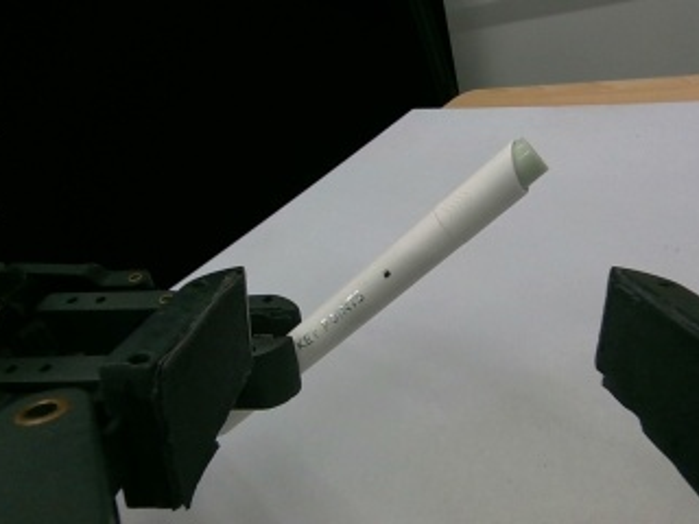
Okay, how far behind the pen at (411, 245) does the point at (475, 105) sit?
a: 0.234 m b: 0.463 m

b

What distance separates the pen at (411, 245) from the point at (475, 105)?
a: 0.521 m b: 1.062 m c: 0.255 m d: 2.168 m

a

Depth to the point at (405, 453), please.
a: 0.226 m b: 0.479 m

a

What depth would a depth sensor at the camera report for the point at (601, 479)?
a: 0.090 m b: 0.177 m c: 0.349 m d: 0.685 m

b

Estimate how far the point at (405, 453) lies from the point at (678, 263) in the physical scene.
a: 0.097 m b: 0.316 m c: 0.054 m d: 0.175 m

d

